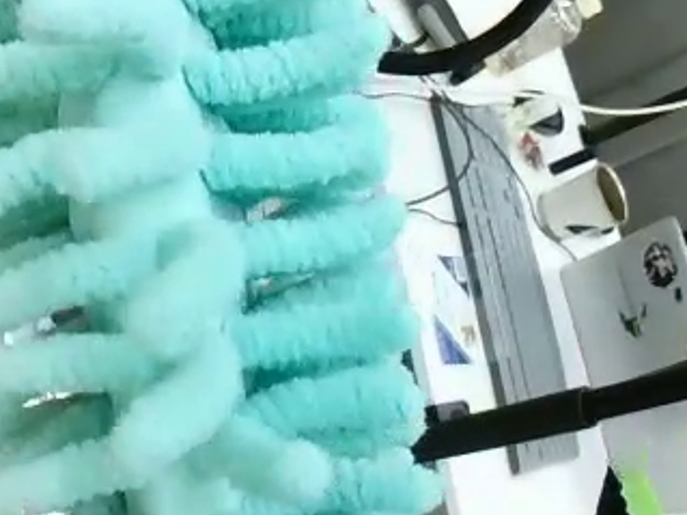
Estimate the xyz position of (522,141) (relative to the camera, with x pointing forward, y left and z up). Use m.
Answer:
(1.021, -0.240, 0.156)

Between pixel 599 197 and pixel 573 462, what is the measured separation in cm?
33.9

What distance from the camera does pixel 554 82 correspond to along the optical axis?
117.0cm

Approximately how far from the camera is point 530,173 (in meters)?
1.027

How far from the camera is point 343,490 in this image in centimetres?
9.5

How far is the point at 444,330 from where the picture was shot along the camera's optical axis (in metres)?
0.780

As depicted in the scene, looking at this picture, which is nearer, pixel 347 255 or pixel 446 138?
pixel 347 255

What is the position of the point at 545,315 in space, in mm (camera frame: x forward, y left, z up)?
(912, -242, -69)

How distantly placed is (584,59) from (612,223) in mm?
1709

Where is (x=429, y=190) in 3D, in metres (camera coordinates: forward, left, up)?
(0.833, -0.093, 0.072)

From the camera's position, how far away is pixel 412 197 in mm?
810

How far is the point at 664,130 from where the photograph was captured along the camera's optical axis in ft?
7.497

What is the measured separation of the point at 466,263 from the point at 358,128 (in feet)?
2.457

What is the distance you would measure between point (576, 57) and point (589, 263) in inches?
69.78

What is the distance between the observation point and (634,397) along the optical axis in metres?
0.368

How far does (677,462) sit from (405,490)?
860 mm

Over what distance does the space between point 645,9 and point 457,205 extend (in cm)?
184.7

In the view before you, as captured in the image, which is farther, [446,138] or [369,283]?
[446,138]

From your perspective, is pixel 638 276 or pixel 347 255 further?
pixel 638 276

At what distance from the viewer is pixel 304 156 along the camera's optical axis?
10.2 centimetres

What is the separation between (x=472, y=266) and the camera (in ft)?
2.776
